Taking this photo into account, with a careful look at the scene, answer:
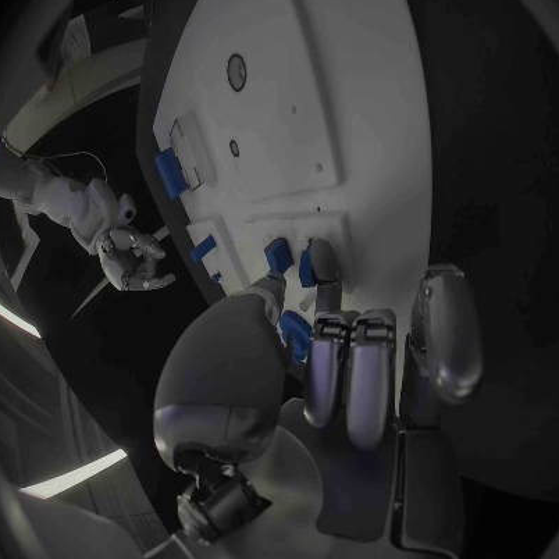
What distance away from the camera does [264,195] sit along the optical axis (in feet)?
0.483

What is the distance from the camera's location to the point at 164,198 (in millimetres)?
454

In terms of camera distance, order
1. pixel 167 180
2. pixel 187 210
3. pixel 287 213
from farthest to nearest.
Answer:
1. pixel 187 210
2. pixel 167 180
3. pixel 287 213

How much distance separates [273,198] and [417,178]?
0.111 meters

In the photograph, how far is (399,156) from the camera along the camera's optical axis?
0.073 m

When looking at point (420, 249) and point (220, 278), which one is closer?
point (420, 249)

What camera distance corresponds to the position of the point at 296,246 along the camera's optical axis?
0.151 m

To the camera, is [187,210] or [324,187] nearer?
[324,187]

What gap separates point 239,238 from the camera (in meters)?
0.235

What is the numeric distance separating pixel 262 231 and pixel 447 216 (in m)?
0.146

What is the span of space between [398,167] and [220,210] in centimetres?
21.0

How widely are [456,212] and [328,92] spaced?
0.083 m

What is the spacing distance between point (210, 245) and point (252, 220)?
0.107 metres

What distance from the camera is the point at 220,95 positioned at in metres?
0.122

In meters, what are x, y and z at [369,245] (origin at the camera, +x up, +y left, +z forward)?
(0.018, -0.057, 0.112)

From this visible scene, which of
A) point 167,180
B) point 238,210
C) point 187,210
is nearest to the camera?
point 238,210

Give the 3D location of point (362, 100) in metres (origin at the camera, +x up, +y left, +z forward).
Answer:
(0.072, -0.038, 0.072)

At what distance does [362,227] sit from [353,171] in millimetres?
29

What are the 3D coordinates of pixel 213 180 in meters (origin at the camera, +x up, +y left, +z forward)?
(0.093, 0.078, 0.204)

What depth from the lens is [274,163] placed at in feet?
0.402

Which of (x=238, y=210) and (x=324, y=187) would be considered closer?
(x=324, y=187)

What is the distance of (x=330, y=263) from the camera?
122 millimetres

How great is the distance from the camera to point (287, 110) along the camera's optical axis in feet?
0.310
